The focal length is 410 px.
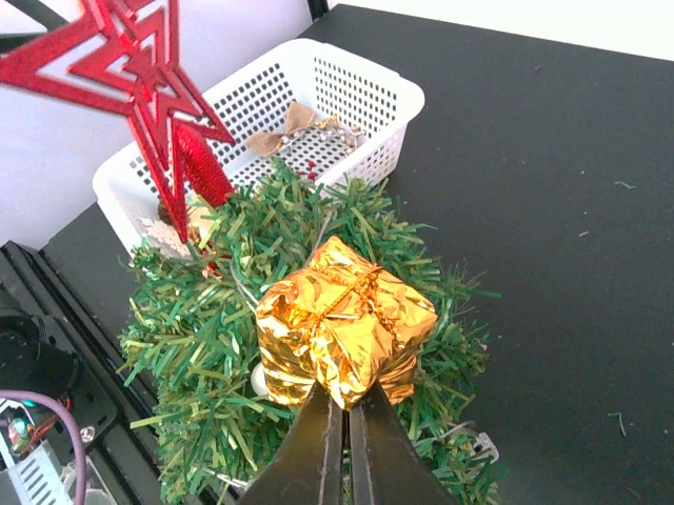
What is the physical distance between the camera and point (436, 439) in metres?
0.146

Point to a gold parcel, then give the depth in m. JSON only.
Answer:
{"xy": [345, 335], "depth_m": 0.078}

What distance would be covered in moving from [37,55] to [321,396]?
97 millimetres

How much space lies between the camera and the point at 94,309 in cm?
52.8

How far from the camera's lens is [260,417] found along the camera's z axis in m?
0.136

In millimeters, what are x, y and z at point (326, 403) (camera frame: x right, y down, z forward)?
(-1, 28, 76)

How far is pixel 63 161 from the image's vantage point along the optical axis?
64.9cm

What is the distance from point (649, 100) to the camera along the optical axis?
19.79 inches

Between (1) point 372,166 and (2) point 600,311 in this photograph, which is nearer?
(2) point 600,311

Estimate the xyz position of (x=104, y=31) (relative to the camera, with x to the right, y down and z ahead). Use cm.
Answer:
(-5.7, -5.6, 10.3)

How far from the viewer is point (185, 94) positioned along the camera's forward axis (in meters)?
0.125

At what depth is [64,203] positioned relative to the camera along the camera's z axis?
0.678 meters

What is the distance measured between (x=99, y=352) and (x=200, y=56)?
1.768 feet

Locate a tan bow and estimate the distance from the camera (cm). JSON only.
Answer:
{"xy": [293, 121], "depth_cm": 61.0}

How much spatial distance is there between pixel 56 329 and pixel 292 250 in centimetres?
49.7

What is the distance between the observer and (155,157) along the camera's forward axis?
0.114 m

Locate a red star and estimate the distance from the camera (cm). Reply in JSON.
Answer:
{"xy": [142, 68], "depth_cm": 11.2}

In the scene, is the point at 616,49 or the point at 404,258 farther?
the point at 616,49

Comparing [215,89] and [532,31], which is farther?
[532,31]

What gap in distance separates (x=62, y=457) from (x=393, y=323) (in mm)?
477
